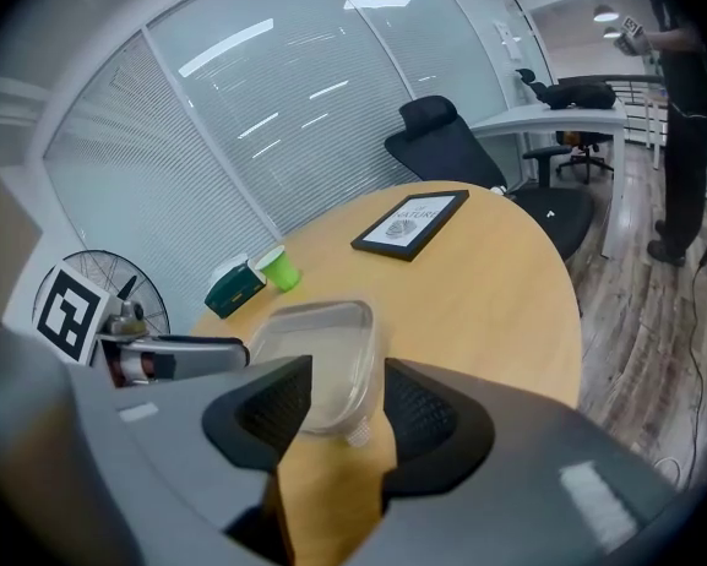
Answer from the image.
**Question:** Let me know whether the spot at 288,275 is farther from the camera than 20 cm. Return JSON.
**Answer:** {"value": true}

**Question:** I'd like to know which is nearer the camera: the spot at 502,201 or the spot at 369,154. Return JSON.
**Answer:** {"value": "spot at 502,201"}

**Question:** Find the distance between the spot at 451,233 and the camera. [cm] Return JSON.
**Answer:** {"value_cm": 24.5}

**Question:** Can you tell how far the spot at 441,261 is from the camera? [cm] Return JSON.
**Answer:** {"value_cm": 21.6}

**Question:** How far is the spot at 370,232 from me, looking through this camera? [cm] Return JSON.
**Answer:** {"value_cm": 35.8}

**Question:** Estimate the distance that separates the spot at 288,275 and the spot at 370,232. [cm] Return JSON.
**Answer:** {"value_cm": 18.3}

